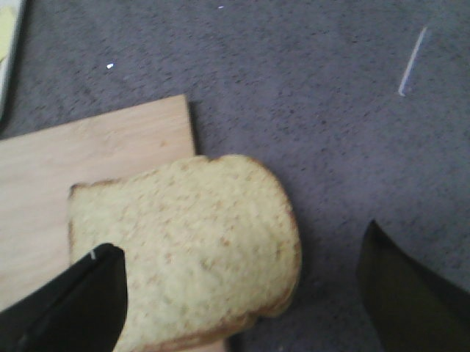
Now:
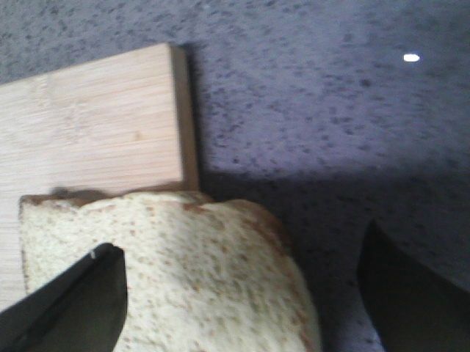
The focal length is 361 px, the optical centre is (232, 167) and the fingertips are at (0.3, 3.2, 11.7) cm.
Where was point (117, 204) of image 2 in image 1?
[160, 169]
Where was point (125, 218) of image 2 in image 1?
[166, 177]
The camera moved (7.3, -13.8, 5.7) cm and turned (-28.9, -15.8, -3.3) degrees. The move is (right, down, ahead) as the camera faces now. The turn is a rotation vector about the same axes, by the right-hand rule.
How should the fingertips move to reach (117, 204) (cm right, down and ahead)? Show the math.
In image 1: (160, 169)
Lens distortion: small
Corrected for the turn = (160, 169) rotated by (28.9, 15.8, 3.3) degrees = (266, -31)
Parallax in y = -31 - 204 = -235 px
Pixels from centre = -31 - 167 = -198 px
Depth = (focal length × move down - pixels from centre × move ahead) / parallax = (361 × (-13.8) - (-198) × 5.7) / (-235) = (-4981.8 - (-1128.6)) / (-235) = -3853.2 / (-235) = 16.4 cm
Right of the camera = (x - centre x) × depth / focal length = (117 - 232) × 16.4 / 361 = -5.2 cm
Down from the camera = (y - centre y) × depth / focal length = (204 - 167) × 16.4 / 361 = 1.7 cm
From the fingertips = (right, down, depth) - fingertips = (-5.2, 1.7, 16.4) - (0.3, 3.2, 11.7) = (-5.5, -1.5, 4.7) cm
If I closed now, would that point be between the fingertips? no
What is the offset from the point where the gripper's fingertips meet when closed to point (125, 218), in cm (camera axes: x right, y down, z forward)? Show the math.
In image 1: (166, 177)
Lens distortion: small
Corrected for the turn = (166, 177) rotated by (28.9, 15.8, 3.3) degrees = (272, -21)
Parallax in y = -21 - 218 = -239 px
Pixels from centre = -21 - 167 = -188 px
Depth = (focal length × move down - pixels from centre × move ahead) / parallax = (361 × (-13.8) - (-188) × 5.7) / (-239) = (-4981.8 - (-1071.6)) / (-239) = -3910.2 / (-239) = 16.4 cm
Right of the camera = (x - centre x) × depth / focal length = (125 - 232) × 16.4 / 361 = -4.9 cm
Down from the camera = (y - centre y) × depth / focal length = (218 - 167) × 16.4 / 361 = 2.3 cm
From the fingertips = (right, down, depth) - fingertips = (-4.9, 2.3, 16.4) - (0.3, 3.2, 11.7) = (-5.2, -0.9, 4.7) cm
If I closed now, would that point be between the fingertips? no
